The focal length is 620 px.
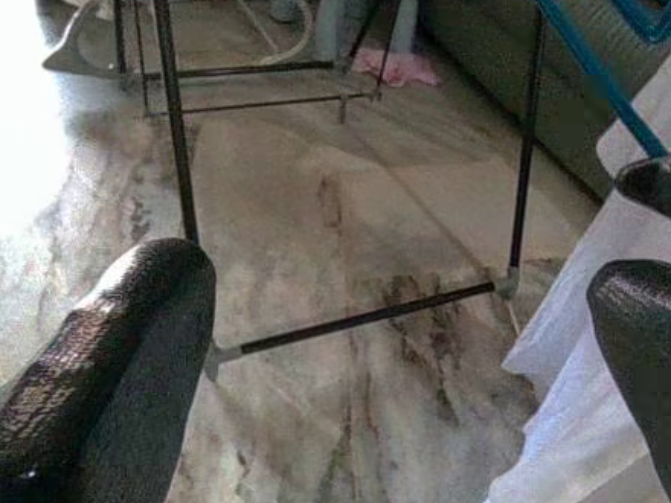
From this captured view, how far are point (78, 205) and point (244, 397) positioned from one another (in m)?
0.487

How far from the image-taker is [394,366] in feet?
3.242

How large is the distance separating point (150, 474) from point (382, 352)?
3.086ft

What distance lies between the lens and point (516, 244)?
1.085 m

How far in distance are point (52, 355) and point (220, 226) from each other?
1.088 meters

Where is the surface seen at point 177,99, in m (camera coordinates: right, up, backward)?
(-0.188, 0.182, -0.756)

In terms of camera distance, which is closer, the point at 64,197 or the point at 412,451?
the point at 412,451

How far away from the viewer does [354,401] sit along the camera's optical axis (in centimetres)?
93.4

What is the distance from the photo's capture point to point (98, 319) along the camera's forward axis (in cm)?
7.4

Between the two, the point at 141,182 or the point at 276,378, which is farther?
the point at 141,182

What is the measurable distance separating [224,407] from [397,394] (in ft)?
0.854

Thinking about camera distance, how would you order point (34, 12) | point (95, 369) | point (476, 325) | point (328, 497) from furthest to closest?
point (34, 12)
point (476, 325)
point (328, 497)
point (95, 369)

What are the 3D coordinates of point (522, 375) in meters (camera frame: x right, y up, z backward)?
(0.313, -0.207, -1.014)

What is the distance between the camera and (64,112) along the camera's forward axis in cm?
129.9

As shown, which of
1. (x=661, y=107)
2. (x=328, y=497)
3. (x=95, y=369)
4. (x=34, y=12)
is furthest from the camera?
(x=34, y=12)

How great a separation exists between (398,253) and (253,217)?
0.921 ft

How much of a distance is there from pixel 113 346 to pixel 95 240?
1073 millimetres

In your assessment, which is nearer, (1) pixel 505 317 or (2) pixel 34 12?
(1) pixel 505 317

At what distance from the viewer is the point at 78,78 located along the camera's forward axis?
1389mm

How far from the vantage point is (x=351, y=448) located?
0.881m

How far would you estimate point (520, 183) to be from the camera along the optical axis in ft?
3.453

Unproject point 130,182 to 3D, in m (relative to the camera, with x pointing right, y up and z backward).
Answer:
(-0.381, 0.130, -1.184)

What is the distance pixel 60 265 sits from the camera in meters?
1.024
